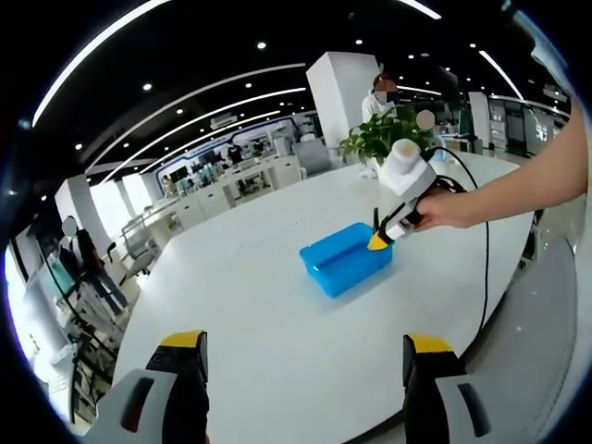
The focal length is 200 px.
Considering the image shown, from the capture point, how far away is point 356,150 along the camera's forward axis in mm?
758

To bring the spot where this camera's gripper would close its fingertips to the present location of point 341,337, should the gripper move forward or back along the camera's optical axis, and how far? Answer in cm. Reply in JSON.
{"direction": "forward", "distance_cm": 15.9}

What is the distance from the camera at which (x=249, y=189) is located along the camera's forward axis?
457.8cm

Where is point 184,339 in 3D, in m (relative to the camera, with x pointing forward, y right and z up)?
(0.081, -0.067, -0.055)

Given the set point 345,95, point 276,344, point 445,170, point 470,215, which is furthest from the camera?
point 345,95

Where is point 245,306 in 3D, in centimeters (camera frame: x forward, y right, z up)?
(38.6, -13.0, -14.3)

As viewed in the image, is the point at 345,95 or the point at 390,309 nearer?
the point at 390,309

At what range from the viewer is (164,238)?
8.877 feet

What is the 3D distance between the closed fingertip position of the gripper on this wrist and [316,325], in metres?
0.21

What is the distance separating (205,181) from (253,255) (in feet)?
16.17

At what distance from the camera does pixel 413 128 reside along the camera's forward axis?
0.57 meters

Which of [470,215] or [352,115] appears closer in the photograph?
[470,215]

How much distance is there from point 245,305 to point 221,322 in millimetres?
66

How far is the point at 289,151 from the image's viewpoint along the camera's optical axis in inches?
122.52

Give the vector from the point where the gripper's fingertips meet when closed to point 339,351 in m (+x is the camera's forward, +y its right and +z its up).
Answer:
(0.139, 0.046, -0.107)

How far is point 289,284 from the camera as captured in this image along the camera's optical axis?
41.5 centimetres

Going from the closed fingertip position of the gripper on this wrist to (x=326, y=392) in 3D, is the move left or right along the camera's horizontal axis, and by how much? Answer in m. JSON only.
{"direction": "right", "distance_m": 0.022}

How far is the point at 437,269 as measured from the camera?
324 mm

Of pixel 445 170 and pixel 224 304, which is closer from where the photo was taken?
pixel 224 304

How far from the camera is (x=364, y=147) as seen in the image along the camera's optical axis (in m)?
0.70

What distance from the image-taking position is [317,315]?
32.4 cm

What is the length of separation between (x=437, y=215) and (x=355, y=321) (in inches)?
8.30

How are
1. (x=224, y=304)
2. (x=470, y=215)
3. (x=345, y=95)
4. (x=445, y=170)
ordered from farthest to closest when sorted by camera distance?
(x=345, y=95) > (x=445, y=170) > (x=224, y=304) > (x=470, y=215)

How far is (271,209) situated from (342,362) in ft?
2.42

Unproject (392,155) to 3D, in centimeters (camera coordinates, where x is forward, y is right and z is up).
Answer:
(23.1, 11.7, 11.5)

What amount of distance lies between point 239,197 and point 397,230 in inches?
176.48

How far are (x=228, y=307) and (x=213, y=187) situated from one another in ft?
7.87
